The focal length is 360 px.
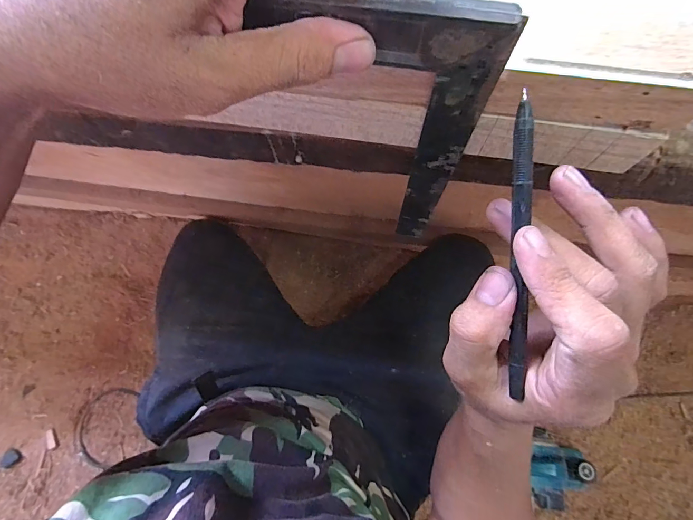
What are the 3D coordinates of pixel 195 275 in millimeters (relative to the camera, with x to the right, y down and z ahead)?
(-238, 25, 572)

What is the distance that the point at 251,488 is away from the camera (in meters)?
0.290

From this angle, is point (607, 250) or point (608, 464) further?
point (608, 464)

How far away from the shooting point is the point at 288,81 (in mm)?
141

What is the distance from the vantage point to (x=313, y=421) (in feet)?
1.303

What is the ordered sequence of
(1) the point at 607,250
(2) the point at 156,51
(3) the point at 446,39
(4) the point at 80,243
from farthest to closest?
(4) the point at 80,243
(1) the point at 607,250
(3) the point at 446,39
(2) the point at 156,51

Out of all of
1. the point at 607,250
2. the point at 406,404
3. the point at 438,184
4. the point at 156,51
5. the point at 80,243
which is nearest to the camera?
the point at 156,51

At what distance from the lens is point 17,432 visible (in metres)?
0.844

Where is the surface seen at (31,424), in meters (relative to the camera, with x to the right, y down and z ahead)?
(-0.733, 0.383, 0.846)

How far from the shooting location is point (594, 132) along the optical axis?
0.599 ft

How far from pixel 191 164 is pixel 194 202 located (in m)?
0.106

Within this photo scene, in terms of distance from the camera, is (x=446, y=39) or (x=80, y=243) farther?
(x=80, y=243)

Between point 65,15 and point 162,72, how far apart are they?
29 millimetres

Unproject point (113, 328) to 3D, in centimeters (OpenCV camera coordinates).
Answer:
(-59.0, 17.3, 91.7)

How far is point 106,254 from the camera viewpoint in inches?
36.13

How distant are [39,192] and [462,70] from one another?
0.858 meters

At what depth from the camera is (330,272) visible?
84.2cm

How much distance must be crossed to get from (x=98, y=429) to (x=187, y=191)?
599 mm

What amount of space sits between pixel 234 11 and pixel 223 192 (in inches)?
21.71

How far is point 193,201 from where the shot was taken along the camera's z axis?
681 mm

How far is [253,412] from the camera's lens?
384 mm

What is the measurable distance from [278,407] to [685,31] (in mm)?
423
